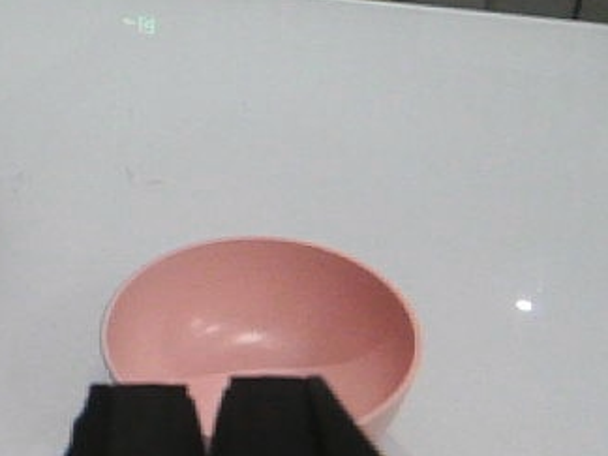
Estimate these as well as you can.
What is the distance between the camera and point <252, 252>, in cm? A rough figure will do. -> 45 cm
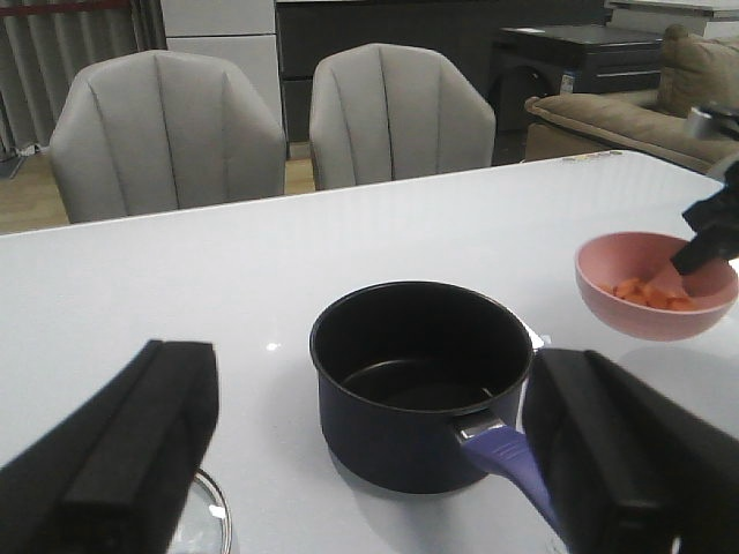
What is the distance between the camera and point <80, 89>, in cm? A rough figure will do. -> 122 cm
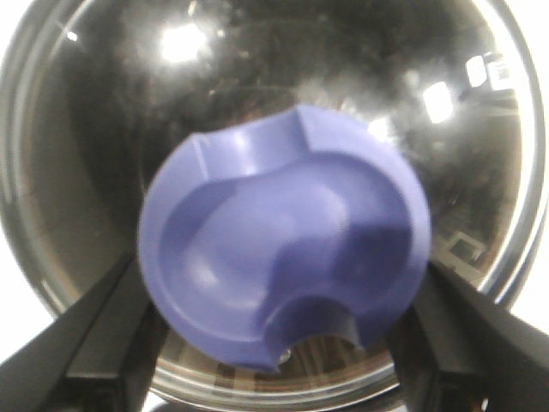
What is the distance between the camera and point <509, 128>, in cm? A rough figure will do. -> 15 cm
